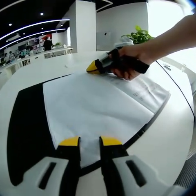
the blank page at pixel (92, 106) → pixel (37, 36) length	23.4 ft.
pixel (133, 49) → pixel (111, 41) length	10.6 ft.
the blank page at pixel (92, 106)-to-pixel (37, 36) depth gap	12.0 ft.
